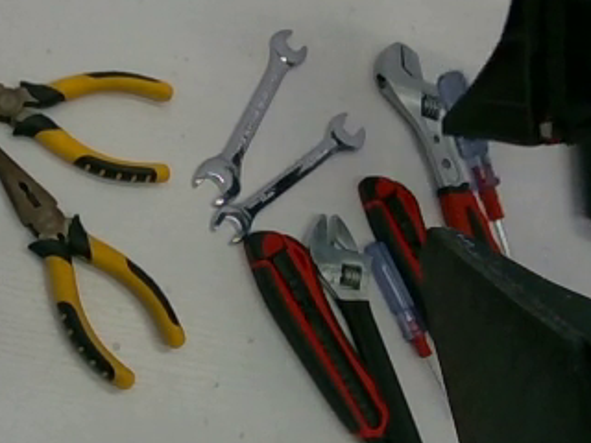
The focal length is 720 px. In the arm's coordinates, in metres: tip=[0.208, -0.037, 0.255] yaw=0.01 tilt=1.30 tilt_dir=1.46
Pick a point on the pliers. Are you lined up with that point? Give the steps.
Pliers: at (63, 279)
Where the gripper would land if it went straight down: (18, 376)
Offset right in the picture ≈ 0.018 m
Offset up in the picture ≈ 0.052 m
Picture right, in the arm's axes = (cos(yaw), sin(yaw)) = (cos(0.01), sin(0.01)) = (1.000, 0.010)
Picture up, in the arm's axes = (-sin(yaw), cos(yaw)) = (-0.010, 1.000)
Move = offset right · picture right + offset up · picture up = 0.018 · (1.000, 0.010) + 0.052 · (-0.010, 1.000) = (0.017, 0.052) m
Target = tip + move = (0.208, -0.037) + (0.017, 0.052) = (0.225, 0.015) m
Distance to move = √(0.017² + 0.052²) = 0.055 m
Lined up (within 0.02 m)? 0.055 ≥ 0.02, so no
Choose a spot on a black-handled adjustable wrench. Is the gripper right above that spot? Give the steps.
Black-handled adjustable wrench: at (375, 377)
Where the gripper would land if it went straight down: (18, 376)
Offset right in the picture ≈ 0.221 m
Offset up in the picture ≈ 0.008 m
Picture right, in the arm's axes = (cos(yaw), sin(yaw)) = (cos(0.01), sin(0.01)) = (1.000, 0.010)
Picture up, in the arm's axes = (-sin(yaw), cos(yaw)) = (-0.010, 1.000)
Move = offset right · picture right + offset up · picture up = 0.221 · (1.000, 0.010) + 0.008 · (-0.010, 1.000) = (0.221, 0.010) m
Target = tip + move = (0.208, -0.037) + (0.221, 0.010) = (0.429, -0.027) m
Distance to move = √(0.221² + 0.010²) = 0.221 m
Lined up (within 0.02 m)? 0.221 ≥ 0.02, so no
